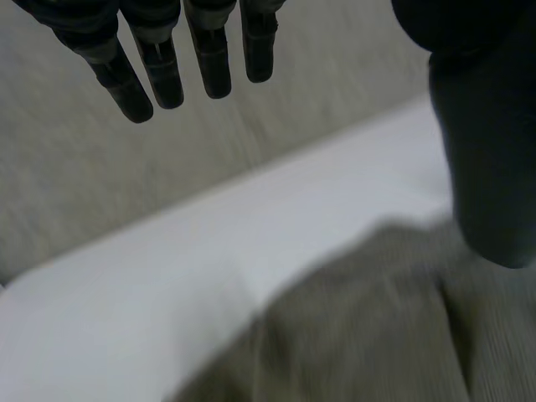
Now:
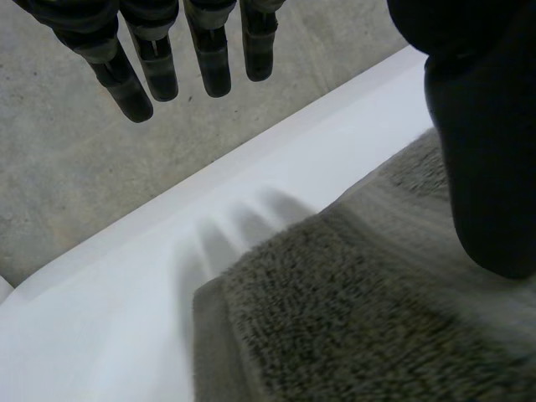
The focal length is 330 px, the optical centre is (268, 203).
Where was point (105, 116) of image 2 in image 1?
[74, 160]
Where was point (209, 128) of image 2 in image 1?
[153, 170]
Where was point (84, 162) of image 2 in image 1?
[55, 191]
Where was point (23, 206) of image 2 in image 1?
[7, 219]
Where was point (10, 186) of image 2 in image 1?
out of view
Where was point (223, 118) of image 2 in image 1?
[163, 164]
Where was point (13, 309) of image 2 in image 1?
[7, 298]
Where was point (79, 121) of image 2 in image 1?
[54, 163]
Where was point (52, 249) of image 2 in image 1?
[27, 248]
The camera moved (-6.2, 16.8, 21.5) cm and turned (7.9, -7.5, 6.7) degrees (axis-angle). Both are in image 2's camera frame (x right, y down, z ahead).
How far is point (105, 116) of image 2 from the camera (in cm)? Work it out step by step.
In image 1: (74, 160)
Lens distortion: small
With the camera's turn undone = (74, 160) rotated by (-7.9, 7.5, -6.7) degrees = (128, 226)
Disparity in y = 226 - 116 = 110 px
Pixels from centre = 226 - 203 = 23 px
Depth = (focal length * move down - pixels from centre * move ahead) / disparity = (330 * 16.8 - 23 * 21.5) / 110 = (5544 - 494.5) / 110 = 5049.5 / 110 = 45.9 cm
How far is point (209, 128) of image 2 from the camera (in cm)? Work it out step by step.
In image 1: (153, 170)
Lens distortion: small
With the camera's turn undone = (153, 170) rotated by (-7.9, 7.5, -6.7) degrees = (199, 227)
Disparity in y = 227 - 128 = 99 px
Pixels from centre = 227 - 203 = 24 px
Depth = (focal length * move down - pixels from centre * move ahead) / disparity = (330 * 16.8 - 24 * 21.5) / 99 = (5544 - 516) / 99 = 5028 / 99 = 50.8 cm
